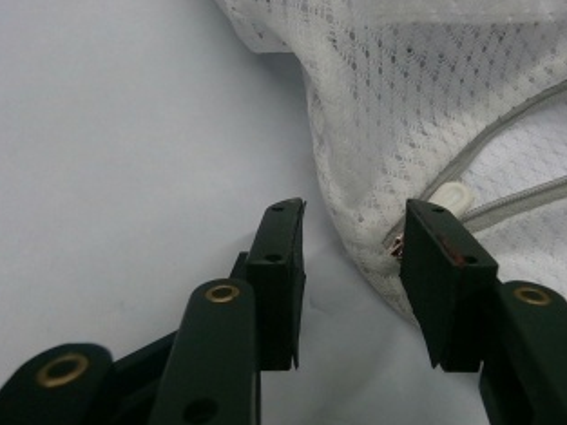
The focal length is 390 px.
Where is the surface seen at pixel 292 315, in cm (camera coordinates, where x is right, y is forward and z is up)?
(0.2, 7.6, -2.0)

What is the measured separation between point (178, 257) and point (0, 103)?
0.307 feet

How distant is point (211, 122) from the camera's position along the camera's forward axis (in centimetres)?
14.5

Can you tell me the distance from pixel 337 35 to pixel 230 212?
6.1 centimetres

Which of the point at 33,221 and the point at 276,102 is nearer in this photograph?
the point at 33,221

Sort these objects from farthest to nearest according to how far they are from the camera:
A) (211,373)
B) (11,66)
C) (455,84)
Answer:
(11,66) > (455,84) > (211,373)

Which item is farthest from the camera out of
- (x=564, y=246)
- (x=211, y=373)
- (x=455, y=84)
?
(x=455, y=84)

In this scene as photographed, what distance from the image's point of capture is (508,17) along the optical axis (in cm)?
12.2

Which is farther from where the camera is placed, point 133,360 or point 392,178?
point 392,178

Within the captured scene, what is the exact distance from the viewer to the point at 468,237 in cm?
7.7

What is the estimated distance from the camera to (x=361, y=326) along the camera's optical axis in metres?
0.106

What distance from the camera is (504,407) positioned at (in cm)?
6.1

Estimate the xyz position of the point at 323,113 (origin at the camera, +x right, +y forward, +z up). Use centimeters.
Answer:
(1.1, 10.7, 2.7)

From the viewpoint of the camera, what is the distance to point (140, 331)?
0.346ft

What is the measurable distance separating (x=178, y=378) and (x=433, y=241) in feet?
0.175

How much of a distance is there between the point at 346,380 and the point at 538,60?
5.13 inches

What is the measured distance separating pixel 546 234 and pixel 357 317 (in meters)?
0.061

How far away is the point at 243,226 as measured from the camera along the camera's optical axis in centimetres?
12.2

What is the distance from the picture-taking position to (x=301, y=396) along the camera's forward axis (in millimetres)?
98

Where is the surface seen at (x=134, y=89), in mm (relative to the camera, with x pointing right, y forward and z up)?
(-56, 154, 47)

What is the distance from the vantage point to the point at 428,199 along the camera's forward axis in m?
0.112

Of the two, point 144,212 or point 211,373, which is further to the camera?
point 144,212

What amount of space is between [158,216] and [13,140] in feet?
0.200
